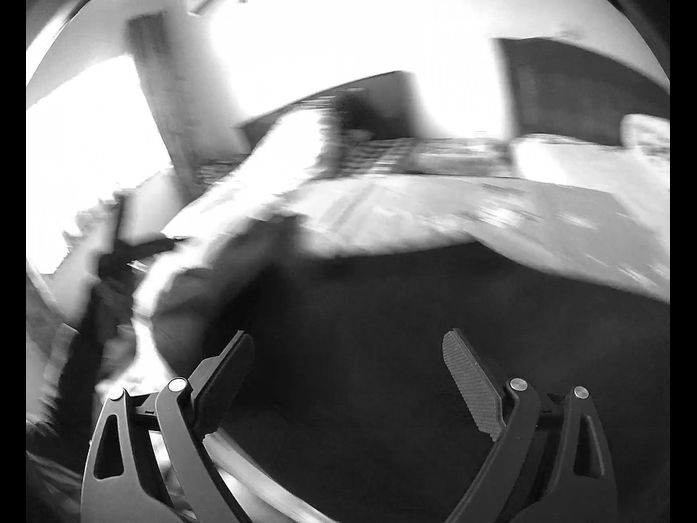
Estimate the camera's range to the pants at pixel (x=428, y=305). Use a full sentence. The pants at pixel (x=428, y=305) have a depth from the camera of 9.5 inches.
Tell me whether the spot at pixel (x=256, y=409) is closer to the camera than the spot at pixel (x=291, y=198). yes
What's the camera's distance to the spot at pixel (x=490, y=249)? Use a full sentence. The image puts the spot at pixel (x=490, y=249) at a depth of 9.6 inches.
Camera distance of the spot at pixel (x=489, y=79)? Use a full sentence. The range from the camera to the spot at pixel (x=489, y=79) is 38.0 inches.
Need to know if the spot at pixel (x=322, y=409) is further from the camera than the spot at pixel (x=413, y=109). no
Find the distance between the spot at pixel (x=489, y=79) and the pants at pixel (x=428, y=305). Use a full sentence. The spot at pixel (x=489, y=79) and the pants at pixel (x=428, y=305) sit about 60.5 inches from each other.
